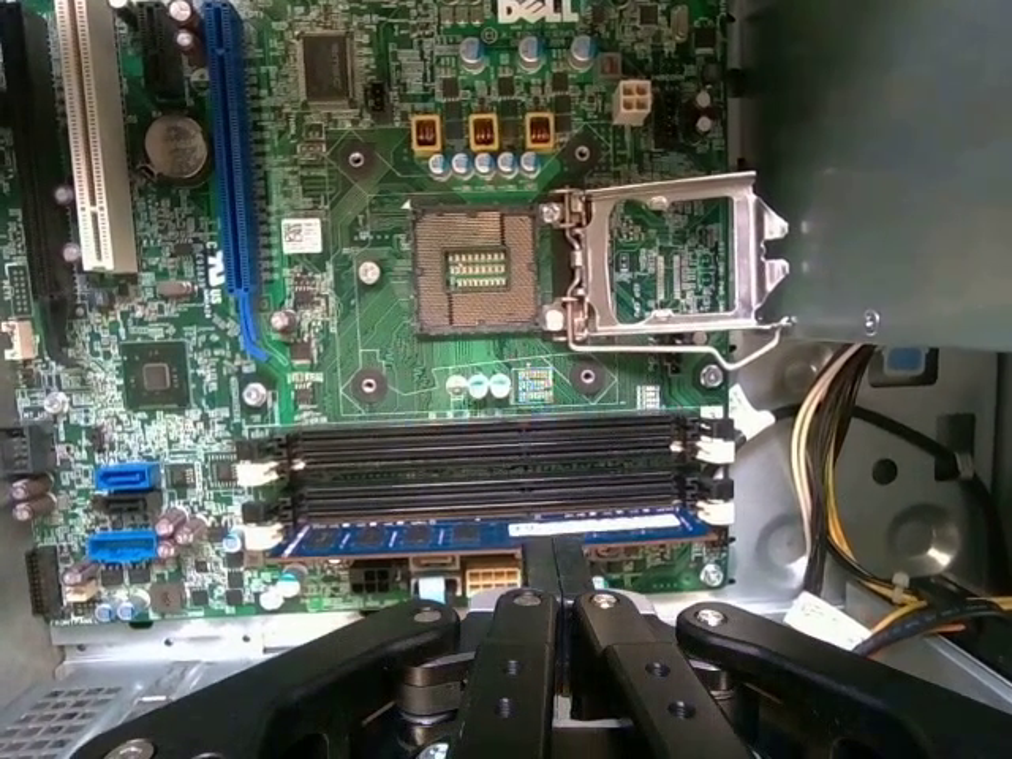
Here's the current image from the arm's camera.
Scrolling through this picture from its upper end, which of the processor socket or the ram do you come across first?
[A] the ram
[B] the processor socket

[B] the processor socket

Measuring in pixels up from the bottom edge of the photo, is the ram at a lesser height than the processor socket?
[A] no
[B] yes

[B] yes

